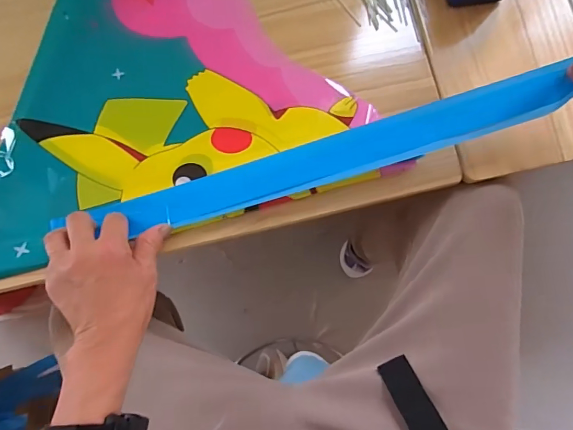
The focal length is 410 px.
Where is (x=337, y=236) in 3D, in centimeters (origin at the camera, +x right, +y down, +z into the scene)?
(11.6, 5.0, 93.4)

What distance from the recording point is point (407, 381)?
409mm

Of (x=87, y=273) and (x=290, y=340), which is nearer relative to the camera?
(x=87, y=273)

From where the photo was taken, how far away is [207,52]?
48.2cm

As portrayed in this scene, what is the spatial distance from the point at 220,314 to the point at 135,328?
0.597 m

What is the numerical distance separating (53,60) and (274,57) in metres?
0.244

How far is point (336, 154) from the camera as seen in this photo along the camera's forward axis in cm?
45.6

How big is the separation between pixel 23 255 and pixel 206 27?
0.323 metres

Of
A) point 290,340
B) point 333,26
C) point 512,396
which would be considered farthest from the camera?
point 290,340

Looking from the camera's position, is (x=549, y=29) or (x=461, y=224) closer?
(x=461, y=224)

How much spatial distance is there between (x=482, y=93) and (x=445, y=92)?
0.142 ft

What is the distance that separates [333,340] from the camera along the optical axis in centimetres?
91.1

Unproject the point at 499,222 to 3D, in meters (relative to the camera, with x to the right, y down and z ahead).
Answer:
(0.240, 0.008, 0.462)

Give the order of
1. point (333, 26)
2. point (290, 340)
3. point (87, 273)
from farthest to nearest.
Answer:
1. point (290, 340)
2. point (333, 26)
3. point (87, 273)

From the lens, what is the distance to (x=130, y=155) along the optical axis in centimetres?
45.7

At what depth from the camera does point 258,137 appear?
18.39 inches

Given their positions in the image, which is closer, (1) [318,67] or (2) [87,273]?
(2) [87,273]

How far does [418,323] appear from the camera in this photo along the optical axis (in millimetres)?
438

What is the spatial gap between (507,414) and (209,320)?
0.662 metres

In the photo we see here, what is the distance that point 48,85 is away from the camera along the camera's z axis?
458 millimetres

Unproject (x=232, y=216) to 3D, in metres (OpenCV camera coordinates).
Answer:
(-0.058, 0.002, 0.447)

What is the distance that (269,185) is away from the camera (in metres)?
0.454

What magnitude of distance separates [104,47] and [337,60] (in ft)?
0.875
